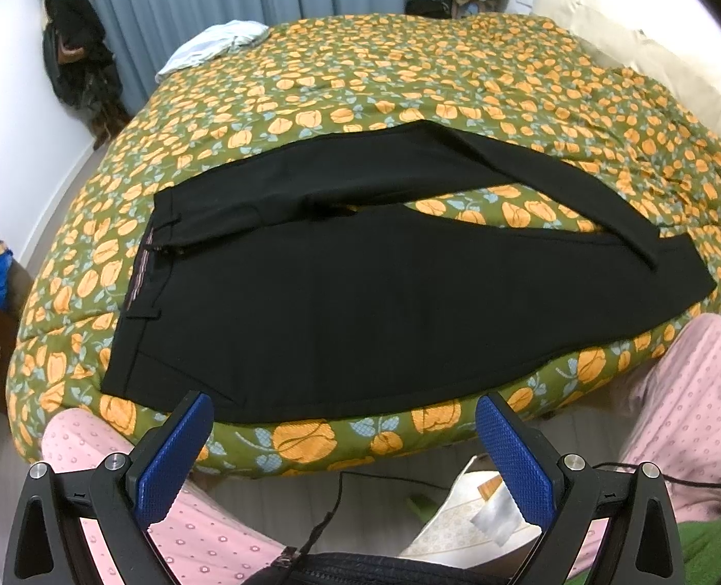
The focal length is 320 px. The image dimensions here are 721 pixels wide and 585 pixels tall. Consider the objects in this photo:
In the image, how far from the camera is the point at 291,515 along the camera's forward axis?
1.967 feet

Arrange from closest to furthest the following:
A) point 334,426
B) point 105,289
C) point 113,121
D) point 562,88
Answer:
point 334,426 → point 105,289 → point 562,88 → point 113,121

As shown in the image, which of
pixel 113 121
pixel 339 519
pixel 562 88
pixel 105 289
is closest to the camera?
pixel 105 289

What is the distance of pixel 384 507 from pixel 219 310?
59.2cm

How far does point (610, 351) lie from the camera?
287mm

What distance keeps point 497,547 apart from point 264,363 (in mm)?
265

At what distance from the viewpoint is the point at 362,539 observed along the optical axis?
1.832 feet

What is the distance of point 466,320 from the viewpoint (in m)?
0.297

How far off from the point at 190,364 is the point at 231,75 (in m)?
0.953

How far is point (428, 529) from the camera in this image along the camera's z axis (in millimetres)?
214

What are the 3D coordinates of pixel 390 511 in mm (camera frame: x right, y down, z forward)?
(75, 496, 592)

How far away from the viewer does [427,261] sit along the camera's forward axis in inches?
13.02

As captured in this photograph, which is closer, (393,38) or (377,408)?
(377,408)

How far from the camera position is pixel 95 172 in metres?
0.571

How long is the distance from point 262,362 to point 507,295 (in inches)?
10.04

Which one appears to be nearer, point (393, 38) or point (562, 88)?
point (562, 88)

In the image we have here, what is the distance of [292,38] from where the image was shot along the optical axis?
102.5 centimetres

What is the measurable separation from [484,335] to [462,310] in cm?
3.3

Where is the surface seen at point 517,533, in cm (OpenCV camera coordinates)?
(13.2, 19.4, 17.8)

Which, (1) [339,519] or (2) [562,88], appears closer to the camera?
(1) [339,519]

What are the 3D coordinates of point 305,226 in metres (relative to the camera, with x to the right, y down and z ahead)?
(-0.063, -0.076, 0.356)

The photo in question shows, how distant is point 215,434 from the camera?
0.809ft

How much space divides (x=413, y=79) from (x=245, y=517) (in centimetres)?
118.2
